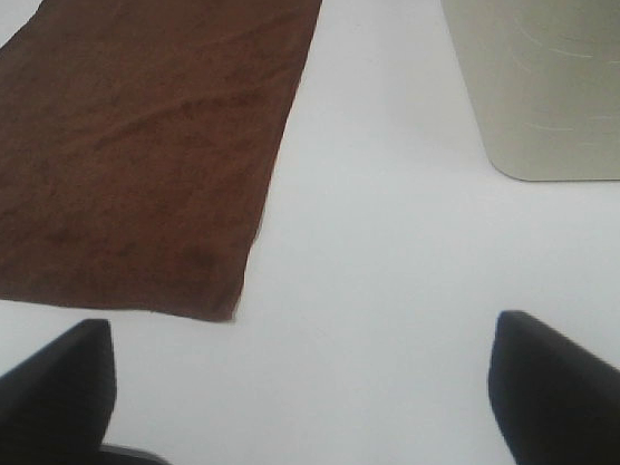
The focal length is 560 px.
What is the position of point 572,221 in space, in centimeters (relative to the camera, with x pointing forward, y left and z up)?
(41.9, -19.4, 0.9)

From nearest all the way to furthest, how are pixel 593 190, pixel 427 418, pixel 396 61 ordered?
pixel 427 418, pixel 593 190, pixel 396 61

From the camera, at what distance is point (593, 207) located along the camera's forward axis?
1.395 feet

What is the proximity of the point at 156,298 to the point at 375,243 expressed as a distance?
6.36 inches

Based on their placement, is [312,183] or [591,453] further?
[312,183]

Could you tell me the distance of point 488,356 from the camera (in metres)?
0.362

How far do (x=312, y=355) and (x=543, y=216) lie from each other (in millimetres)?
204

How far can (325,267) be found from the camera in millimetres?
404

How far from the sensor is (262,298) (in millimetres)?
391

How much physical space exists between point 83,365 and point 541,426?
0.083 meters

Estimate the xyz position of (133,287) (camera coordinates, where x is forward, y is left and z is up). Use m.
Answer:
(0.386, 0.122, -0.038)

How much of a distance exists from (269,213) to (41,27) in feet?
1.085

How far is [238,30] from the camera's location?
560 millimetres

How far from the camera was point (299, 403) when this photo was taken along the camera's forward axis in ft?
1.156

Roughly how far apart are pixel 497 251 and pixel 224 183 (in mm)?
212

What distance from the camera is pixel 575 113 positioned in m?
0.367

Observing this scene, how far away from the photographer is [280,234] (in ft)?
1.380

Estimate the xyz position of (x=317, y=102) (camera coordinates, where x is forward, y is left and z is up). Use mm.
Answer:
(512, -7, 121)

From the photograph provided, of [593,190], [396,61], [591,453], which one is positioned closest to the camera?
[591,453]

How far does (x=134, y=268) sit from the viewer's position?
392 millimetres

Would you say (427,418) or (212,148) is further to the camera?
(212,148)

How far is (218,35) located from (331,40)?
4.53 inches
